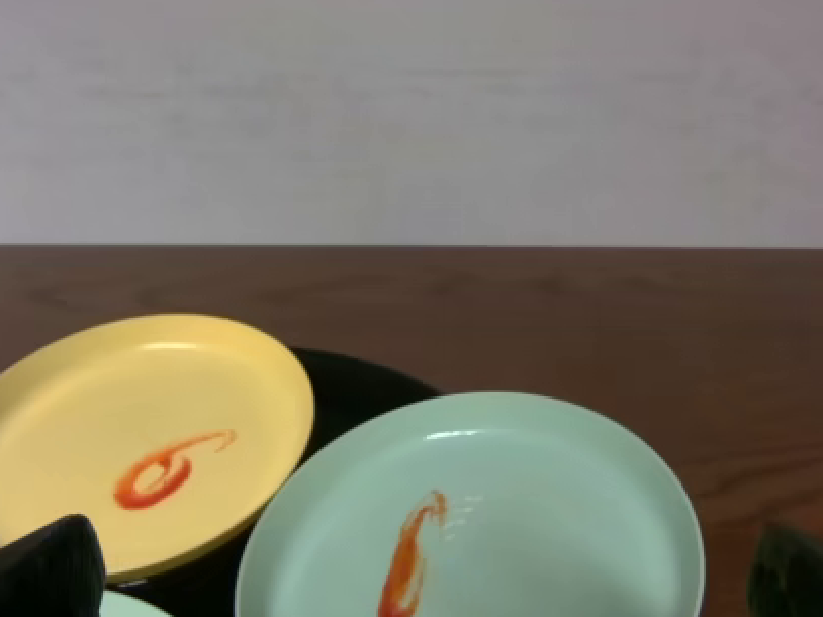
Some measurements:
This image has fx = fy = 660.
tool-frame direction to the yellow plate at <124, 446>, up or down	down
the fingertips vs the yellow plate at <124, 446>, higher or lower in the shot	lower
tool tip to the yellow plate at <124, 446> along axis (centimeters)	22.1
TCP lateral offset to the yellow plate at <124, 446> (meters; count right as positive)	-0.158
